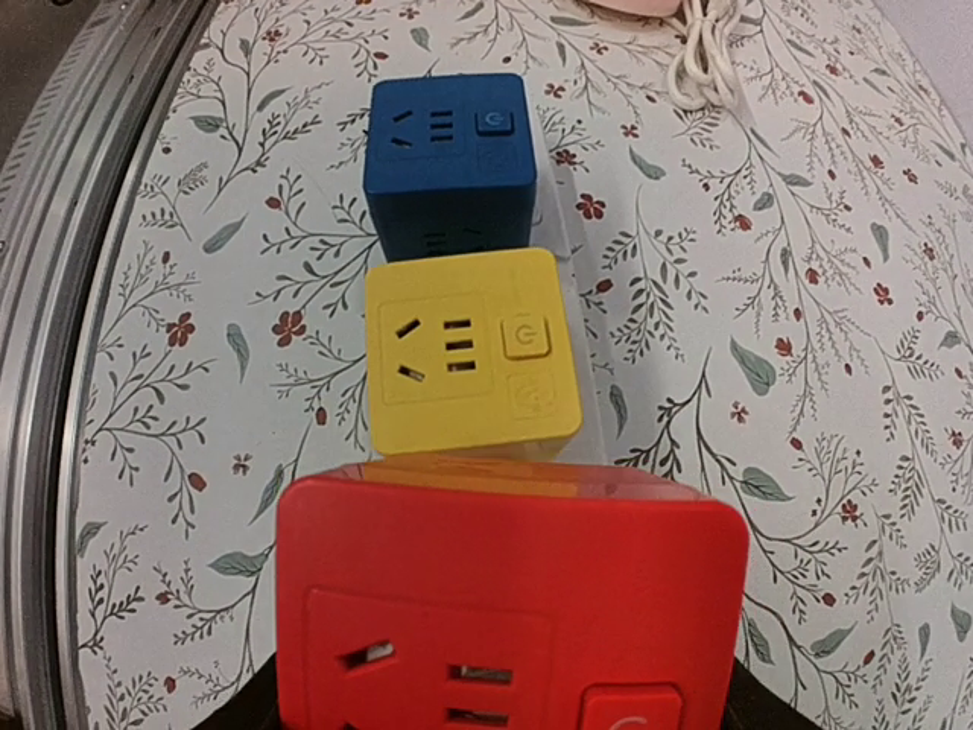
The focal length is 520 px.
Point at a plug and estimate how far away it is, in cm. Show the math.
Pixel: (450, 171)
Endpoints: (365, 173), (532, 156)
Span in the image = √((532 − 365)² + (173 − 156)²) = 168 px
Actual span ≈ 5.7 cm
Distance from the camera = focal length × actual span ÷ span in the image = 520 × 5.7 ÷ 168 = 17.6 cm
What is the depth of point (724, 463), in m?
0.227
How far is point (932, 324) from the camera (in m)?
0.258
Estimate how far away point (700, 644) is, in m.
0.053
